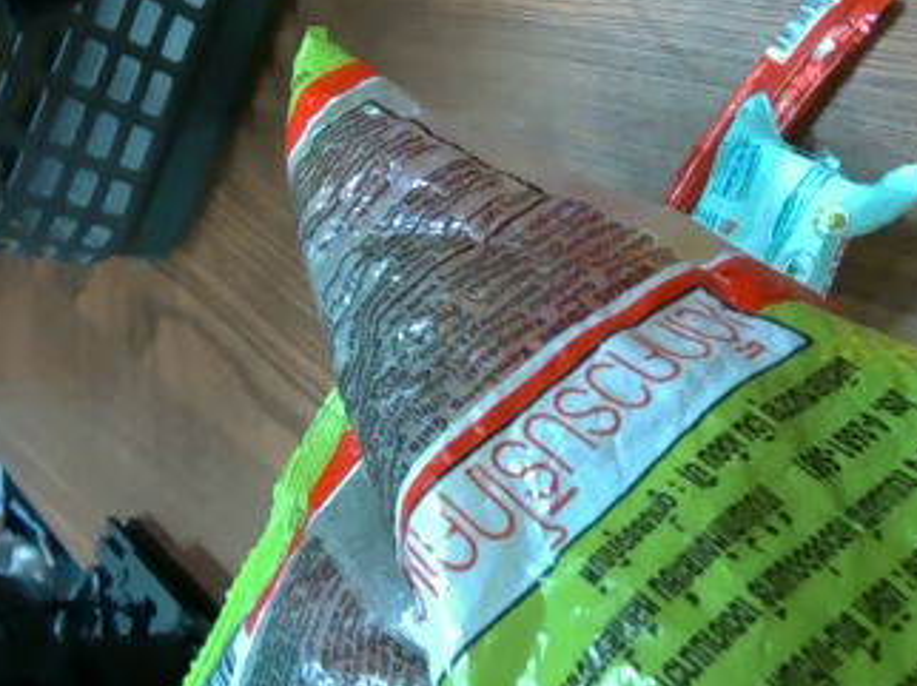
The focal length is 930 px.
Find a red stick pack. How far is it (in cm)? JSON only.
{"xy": [844, 7], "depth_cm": 34.4}
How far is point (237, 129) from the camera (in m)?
0.599
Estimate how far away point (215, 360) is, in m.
0.563
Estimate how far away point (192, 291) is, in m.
0.594
